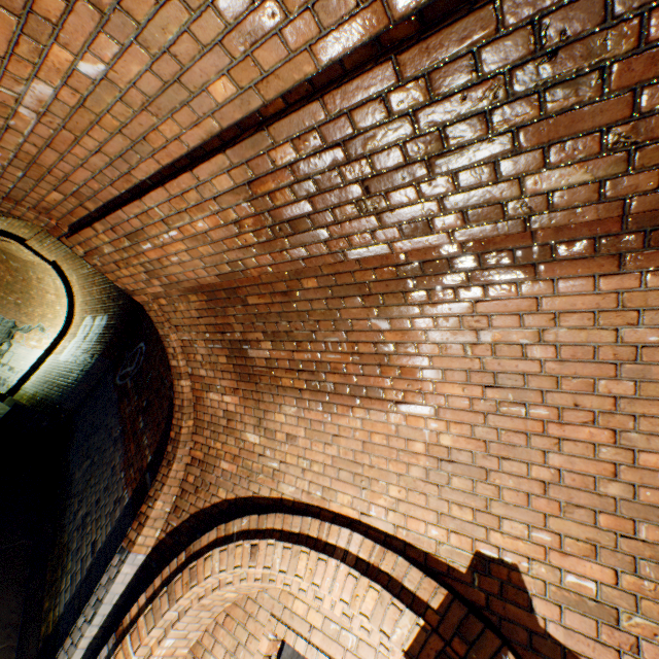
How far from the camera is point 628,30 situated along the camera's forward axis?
867 millimetres

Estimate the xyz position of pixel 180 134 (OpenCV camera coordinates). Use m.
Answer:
(-0.80, -1.05, 1.77)

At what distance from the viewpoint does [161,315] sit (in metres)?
3.88

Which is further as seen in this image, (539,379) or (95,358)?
(95,358)

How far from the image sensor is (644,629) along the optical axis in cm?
163

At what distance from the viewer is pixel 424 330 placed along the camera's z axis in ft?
6.97

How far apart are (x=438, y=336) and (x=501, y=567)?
1.47 meters

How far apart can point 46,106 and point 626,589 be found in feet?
12.9

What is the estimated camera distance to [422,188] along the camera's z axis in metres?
1.43

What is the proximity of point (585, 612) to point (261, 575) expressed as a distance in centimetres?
222

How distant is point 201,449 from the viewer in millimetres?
4008

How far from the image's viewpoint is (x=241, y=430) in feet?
11.8

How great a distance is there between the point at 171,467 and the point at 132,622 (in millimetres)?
1406

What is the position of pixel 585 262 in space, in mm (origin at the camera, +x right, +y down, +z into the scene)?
(1157, -305, 1490)

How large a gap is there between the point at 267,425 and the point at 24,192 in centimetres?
290

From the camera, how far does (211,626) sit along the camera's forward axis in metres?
3.07

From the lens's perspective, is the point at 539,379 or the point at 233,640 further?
the point at 233,640

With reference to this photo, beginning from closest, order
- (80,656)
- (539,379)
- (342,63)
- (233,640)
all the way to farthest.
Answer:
(342,63) → (539,379) → (233,640) → (80,656)

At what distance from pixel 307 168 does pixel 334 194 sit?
0.17 metres

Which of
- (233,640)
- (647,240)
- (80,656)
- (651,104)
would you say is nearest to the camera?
(651,104)

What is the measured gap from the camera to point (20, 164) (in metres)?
2.32

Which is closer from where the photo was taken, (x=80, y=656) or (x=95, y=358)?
(x=80, y=656)

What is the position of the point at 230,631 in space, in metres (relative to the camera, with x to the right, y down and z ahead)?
(-0.89, 2.72, 2.96)
